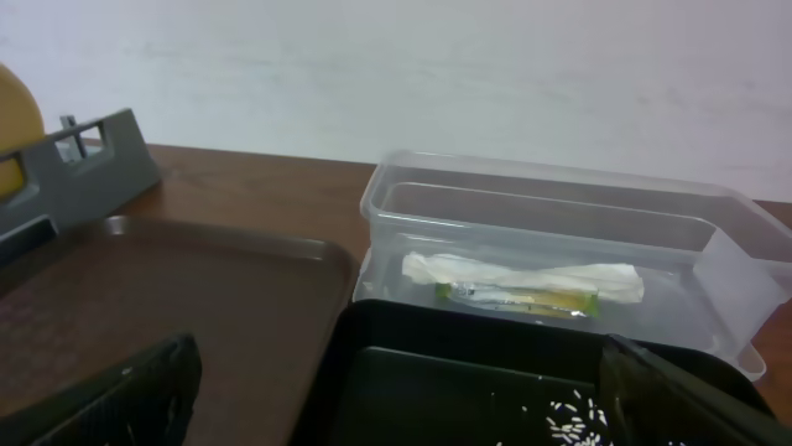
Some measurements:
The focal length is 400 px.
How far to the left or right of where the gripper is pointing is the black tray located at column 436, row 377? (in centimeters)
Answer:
3.1 centimeters to the right.
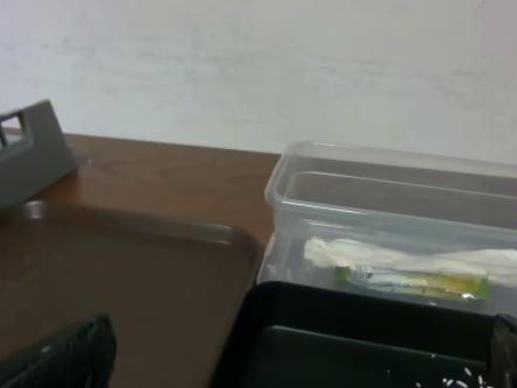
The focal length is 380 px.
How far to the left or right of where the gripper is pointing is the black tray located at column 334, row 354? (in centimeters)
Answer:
2.9 centimeters to the right.
